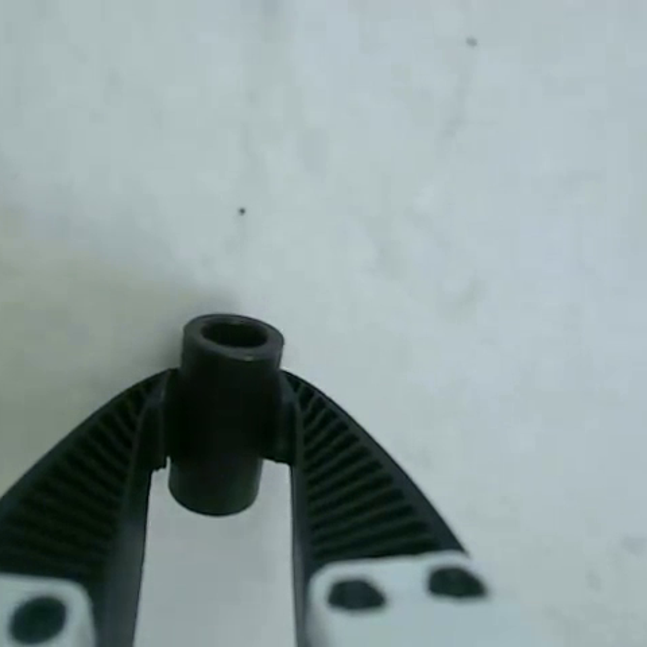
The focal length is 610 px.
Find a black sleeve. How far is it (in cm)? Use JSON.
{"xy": [233, 361], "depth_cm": 10.9}
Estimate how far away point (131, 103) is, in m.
0.111
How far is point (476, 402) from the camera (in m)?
0.130
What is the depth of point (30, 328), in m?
0.123
